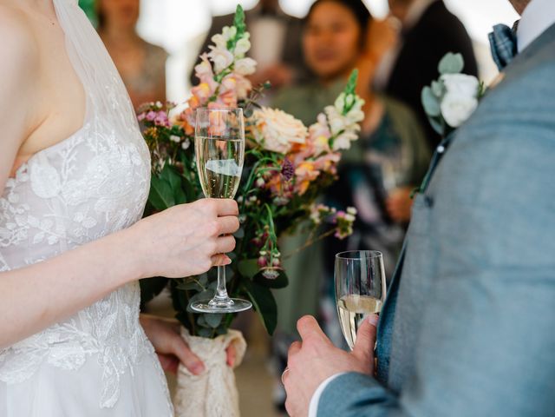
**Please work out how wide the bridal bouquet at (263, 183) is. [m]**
about 0.256 metres

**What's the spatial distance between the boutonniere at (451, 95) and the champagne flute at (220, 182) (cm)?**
about 30.2 centimetres

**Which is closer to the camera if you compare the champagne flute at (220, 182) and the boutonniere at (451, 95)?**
the boutonniere

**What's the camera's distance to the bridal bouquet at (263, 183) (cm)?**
about 129.5 centimetres

